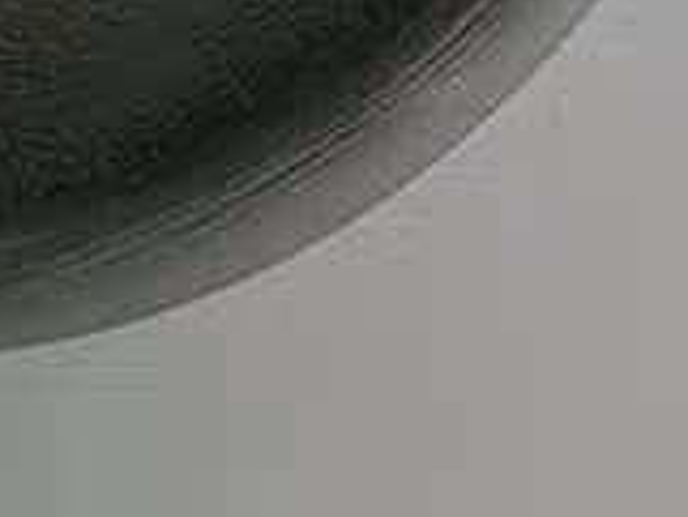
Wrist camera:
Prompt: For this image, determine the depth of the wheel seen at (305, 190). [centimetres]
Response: It's 12 centimetres away.

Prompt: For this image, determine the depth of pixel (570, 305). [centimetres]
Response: It's 33 centimetres away.

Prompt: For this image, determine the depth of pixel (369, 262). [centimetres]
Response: It's 33 centimetres away.

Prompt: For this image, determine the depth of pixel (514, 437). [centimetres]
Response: It's 32 centimetres away.

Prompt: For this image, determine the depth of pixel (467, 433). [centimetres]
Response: It's 32 centimetres away.

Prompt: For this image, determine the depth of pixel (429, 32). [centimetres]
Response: It's 12 centimetres away.

